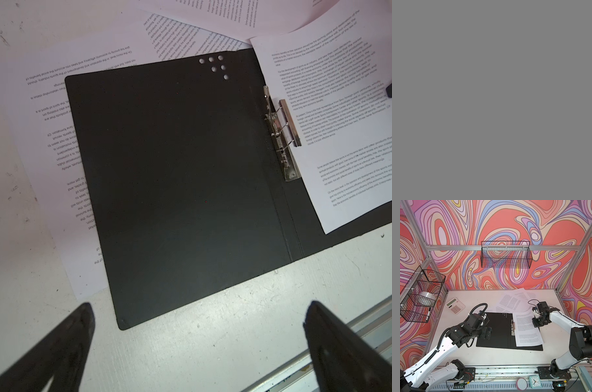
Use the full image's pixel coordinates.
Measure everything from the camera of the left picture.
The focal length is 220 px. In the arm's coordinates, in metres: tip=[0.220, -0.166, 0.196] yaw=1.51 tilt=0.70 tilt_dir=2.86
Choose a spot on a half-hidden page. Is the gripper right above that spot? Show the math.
Half-hidden page: pixel (44, 136)
Spot straight below the gripper: (167, 269)
Gap right in the image ≈ -0.157 m
Gap up in the image ≈ 0.153 m
Image right, in the arm's axes = (cos(yaw), sin(yaw)) = (cos(1.51), sin(1.51)) = (0.061, 0.998)
Image up, in the arm's axes = (-sin(yaw), cos(yaw)) = (-0.998, 0.061)
Move = gap right × image right + gap up × image up = -0.157 × (0.061, 0.998) + 0.153 × (-0.998, 0.061) = (-0.162, -0.147) m
Target = tip + move = (0.220, -0.166) + (-0.162, -0.147) = (0.058, -0.313) m
Distance to move = √((-0.162)² + (-0.147)²) = 0.219 m
Lined up (within 0.02 m)? 0.219 ≥ 0.02, so no
